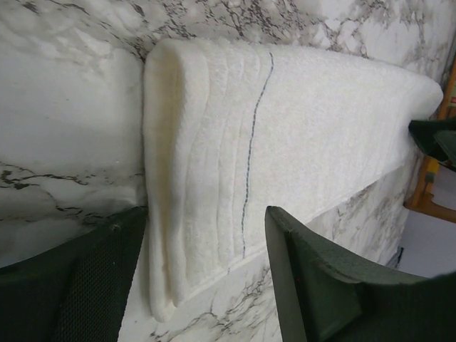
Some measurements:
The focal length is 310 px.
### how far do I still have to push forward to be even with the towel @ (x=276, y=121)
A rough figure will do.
7 cm.

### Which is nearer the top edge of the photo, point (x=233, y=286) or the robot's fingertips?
The robot's fingertips.

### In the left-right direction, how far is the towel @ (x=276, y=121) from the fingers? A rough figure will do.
Right 5 cm.

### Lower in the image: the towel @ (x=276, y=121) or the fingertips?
The fingertips.

